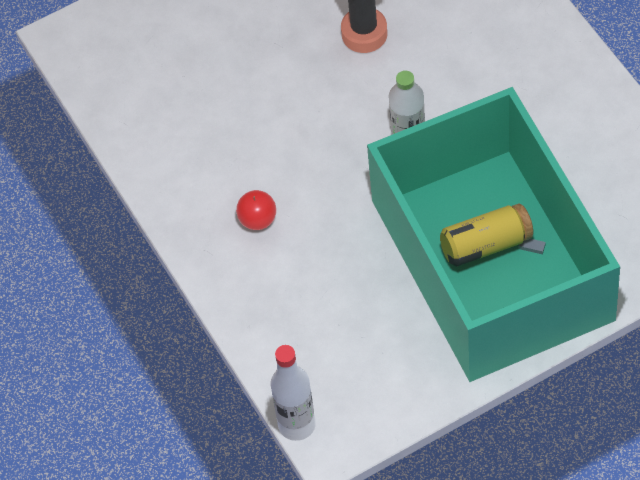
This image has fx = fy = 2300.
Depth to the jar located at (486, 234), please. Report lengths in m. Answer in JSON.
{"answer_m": 3.71}

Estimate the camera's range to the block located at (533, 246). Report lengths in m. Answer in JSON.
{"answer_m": 3.77}

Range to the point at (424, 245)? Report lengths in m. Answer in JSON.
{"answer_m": 3.60}

